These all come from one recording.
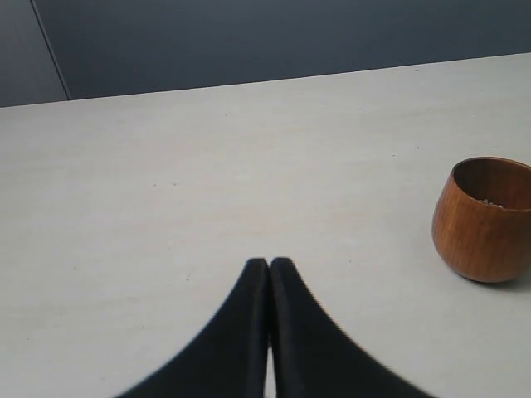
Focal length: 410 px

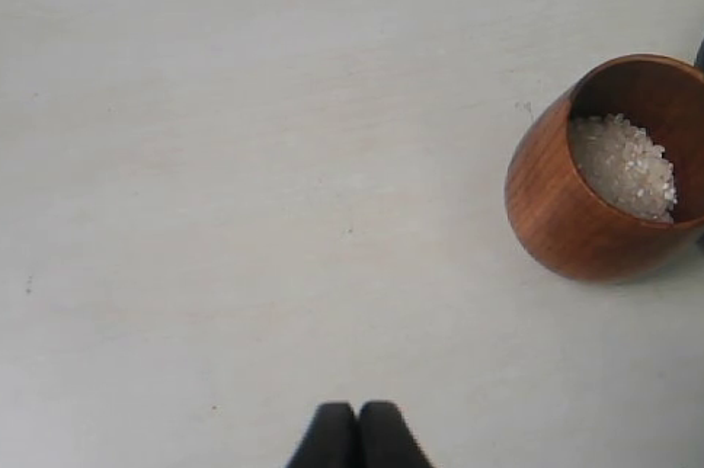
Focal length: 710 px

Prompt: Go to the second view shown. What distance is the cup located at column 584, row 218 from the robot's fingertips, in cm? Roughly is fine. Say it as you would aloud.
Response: Sixteen centimetres

